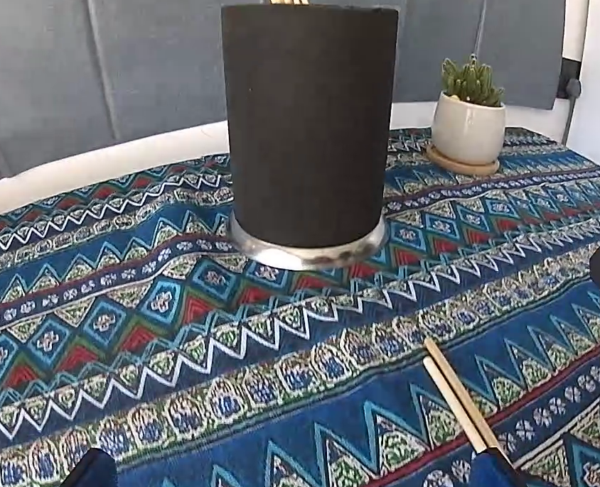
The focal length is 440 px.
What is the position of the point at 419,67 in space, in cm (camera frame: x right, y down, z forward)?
(17.8, -27.2, 61.0)

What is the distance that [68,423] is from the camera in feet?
0.574

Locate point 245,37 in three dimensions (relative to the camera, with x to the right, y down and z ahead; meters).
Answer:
(-0.030, -0.120, 0.233)

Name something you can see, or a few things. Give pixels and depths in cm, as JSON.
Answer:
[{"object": "grey padded panel", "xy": [79, 10], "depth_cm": 39.6}, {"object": "white pot", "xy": [468, 127], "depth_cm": 41.2}, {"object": "patterned cloth", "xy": [151, 365], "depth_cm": 20.9}, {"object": "black holder", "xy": [308, 127], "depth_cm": 24.9}]

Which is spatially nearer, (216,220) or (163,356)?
(163,356)

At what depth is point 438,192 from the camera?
382mm

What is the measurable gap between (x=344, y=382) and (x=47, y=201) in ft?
1.107

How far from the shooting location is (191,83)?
1.641ft

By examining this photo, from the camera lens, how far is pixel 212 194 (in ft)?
1.249

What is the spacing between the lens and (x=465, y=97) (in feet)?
1.369

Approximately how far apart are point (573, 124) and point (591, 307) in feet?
2.357

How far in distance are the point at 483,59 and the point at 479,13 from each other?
8.2 cm

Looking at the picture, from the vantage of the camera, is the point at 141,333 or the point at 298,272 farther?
the point at 298,272

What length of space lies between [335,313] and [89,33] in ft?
1.376

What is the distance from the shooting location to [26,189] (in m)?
0.466

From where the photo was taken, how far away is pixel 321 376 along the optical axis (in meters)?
0.204

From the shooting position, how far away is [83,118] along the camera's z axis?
1.522 feet

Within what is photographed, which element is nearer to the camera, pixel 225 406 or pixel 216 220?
pixel 225 406
